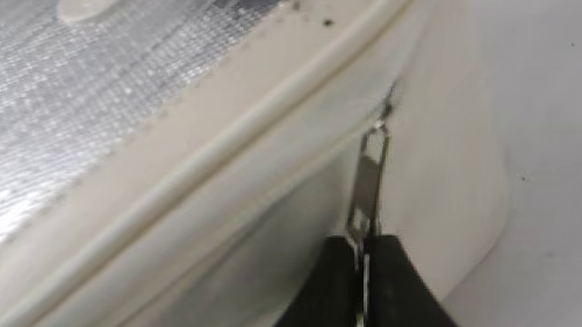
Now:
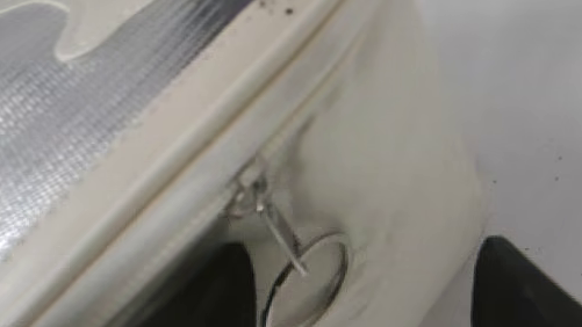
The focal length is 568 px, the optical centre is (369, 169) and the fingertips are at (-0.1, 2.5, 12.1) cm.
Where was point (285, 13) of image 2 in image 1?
[323, 24]
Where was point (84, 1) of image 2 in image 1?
out of view
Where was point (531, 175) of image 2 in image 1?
[563, 178]
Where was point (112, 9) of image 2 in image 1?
out of view
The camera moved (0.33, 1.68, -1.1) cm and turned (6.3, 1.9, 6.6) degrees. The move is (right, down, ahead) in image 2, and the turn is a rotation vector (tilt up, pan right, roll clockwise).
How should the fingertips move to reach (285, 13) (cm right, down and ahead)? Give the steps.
Match in image 1: (323, 24)
Lens distortion: small
With the camera's turn undone = (323, 24) rotated by (-6.3, -1.9, -6.6) degrees = (293, 96)
Shift in y = 96 − 13 = 83 px
Pixels from centre = 96 − 169 = -73 px
Depth = (focal length × move down − pixels from centre × move ahead) / shift = (568 × 1.68 − (-73) × (-1.1)) / 83 = (954.24 − 80.3) / 83 = 873.94 / 83 = 10.5 cm
Right of the camera = (x − centre x) × depth / focal length = (285 − 369) × 10.5 / 568 = -1.6 cm
Down from the camera = (y − centre y) × depth / focal length = (13 − 169) × 10.5 / 568 = -2.9 cm
From the fingertips = (right, down, depth) − fingertips = (-1.6, -2.9, 10.5) − (-0.1, 2.5, 12.1) = (-1.5, -5.4, -1.6) cm
Between the fingers? no
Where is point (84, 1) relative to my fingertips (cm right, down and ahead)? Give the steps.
Match in image 1: out of view, so can't triangulate
Depth by eye ≈ 14.4 cm
Right of the camera = (x − centre x) × depth / focal length = (84 − 369) × 14.4 / 568 = -7.2 cm
Down from the camera = (y − centre y) × depth / focal length = (1 − 169) × 14.4 / 568 = -4.3 cm
From the fingertips = (right, down, depth) − fingertips = (-7.2, -4.3, 14.4) − (-0.1, 2.5, 12.1) = (-7.1, -6.8, 2.3) cm
Between the fingers? no
